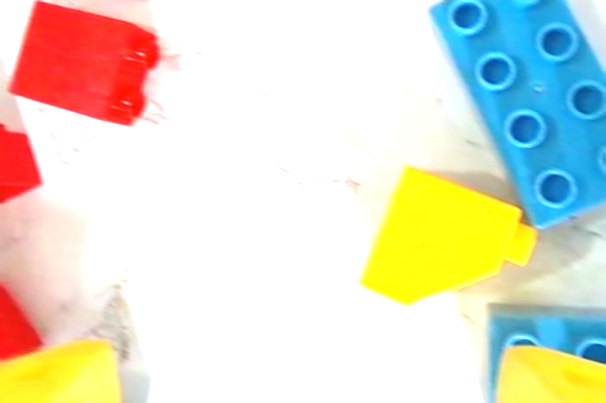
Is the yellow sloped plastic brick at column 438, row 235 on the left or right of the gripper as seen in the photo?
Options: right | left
right
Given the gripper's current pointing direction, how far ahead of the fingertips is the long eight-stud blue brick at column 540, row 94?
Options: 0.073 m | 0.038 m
0.073 m
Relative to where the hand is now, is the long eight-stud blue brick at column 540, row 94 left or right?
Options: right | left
right
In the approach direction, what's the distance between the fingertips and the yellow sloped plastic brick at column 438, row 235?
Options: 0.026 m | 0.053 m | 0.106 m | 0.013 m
0.053 m
